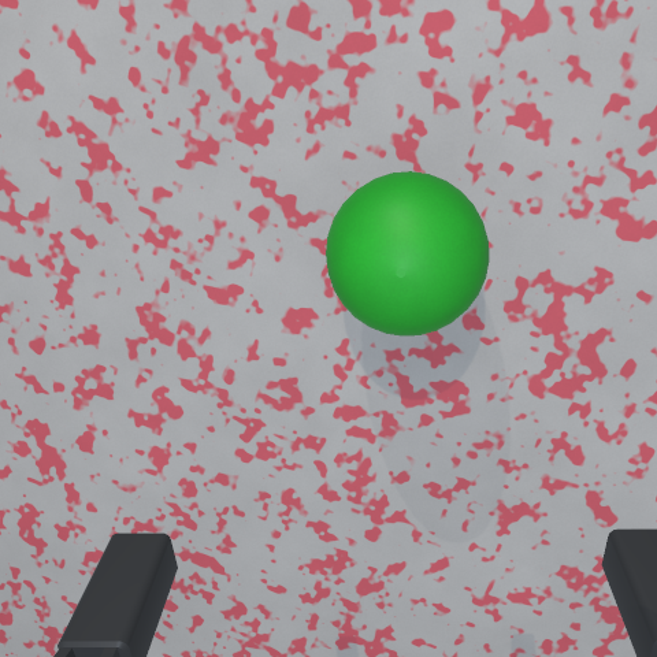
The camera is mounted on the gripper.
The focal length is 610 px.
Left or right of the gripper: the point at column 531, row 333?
Right, as far as I can tell.
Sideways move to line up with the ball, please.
Something like 0.7 cm to the right.
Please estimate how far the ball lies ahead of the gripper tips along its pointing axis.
About 10.8 cm along the axis.
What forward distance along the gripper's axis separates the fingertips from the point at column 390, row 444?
About 14.6 cm, forward only.
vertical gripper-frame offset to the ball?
Roughly 0.5 cm up.
